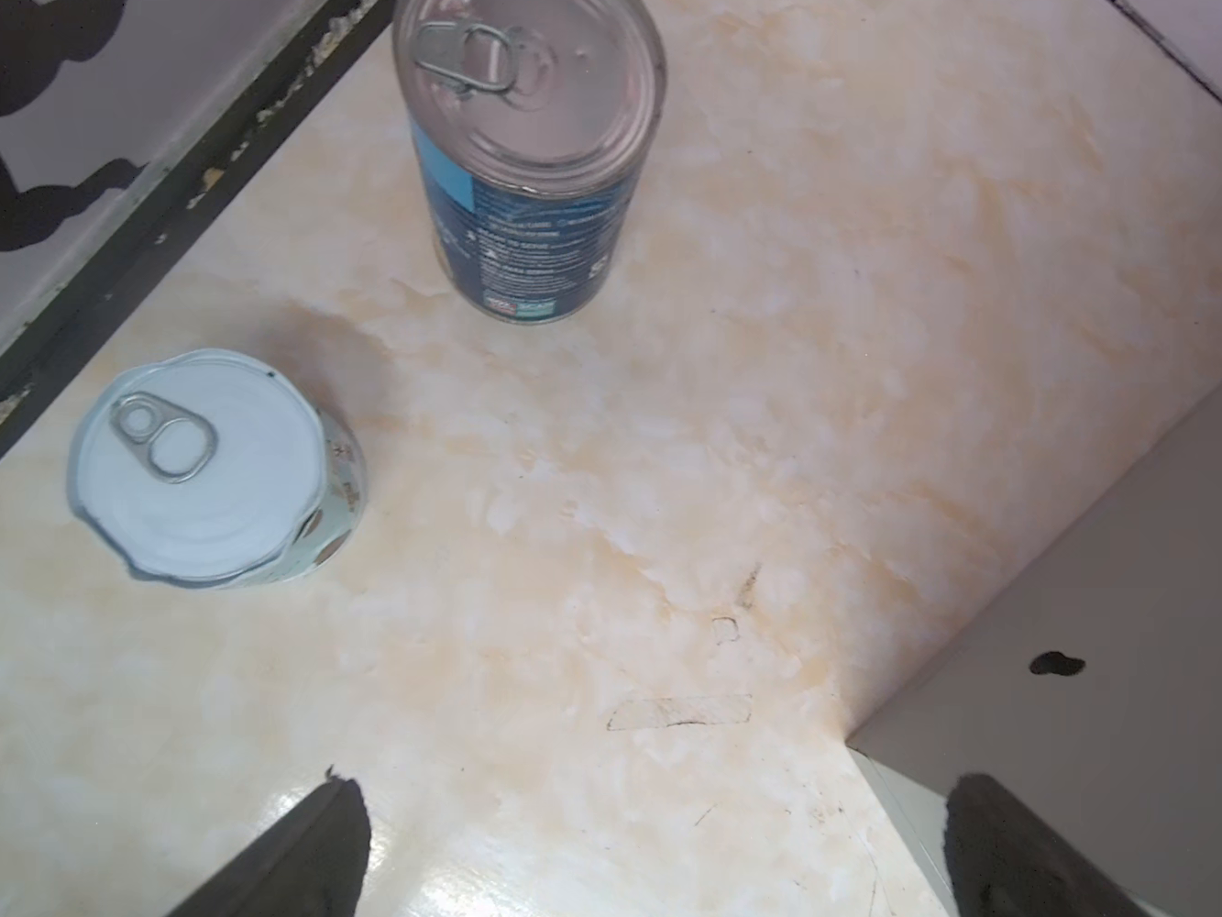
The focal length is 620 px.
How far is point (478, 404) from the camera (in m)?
0.284
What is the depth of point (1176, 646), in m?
0.223
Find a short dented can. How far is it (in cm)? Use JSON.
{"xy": [208, 466], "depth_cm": 20.3}
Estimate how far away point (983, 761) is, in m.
0.234
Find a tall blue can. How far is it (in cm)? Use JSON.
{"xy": [532, 133], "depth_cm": 19.5}
